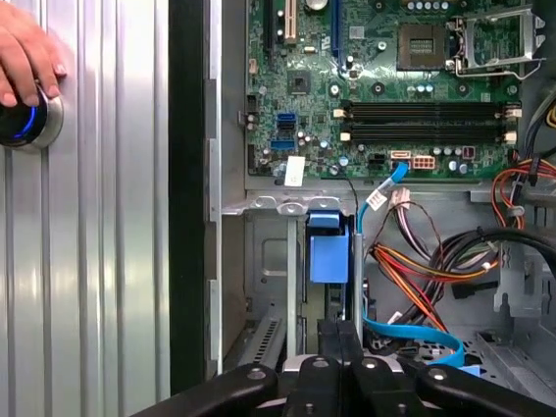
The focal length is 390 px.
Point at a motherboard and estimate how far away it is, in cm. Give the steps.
Pixel: (382, 63)
Endpoints: (248, 63), (519, 63)
Span in pixels = 519 - 248 = 271 px
Physical span ≈ 23.6 cm
Distance from the camera = focal length × physical span / span in pixels = 390 × 23.6 / 271 = 34.0 cm
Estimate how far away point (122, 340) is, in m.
0.393
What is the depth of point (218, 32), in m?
0.209
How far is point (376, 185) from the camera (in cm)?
36.4
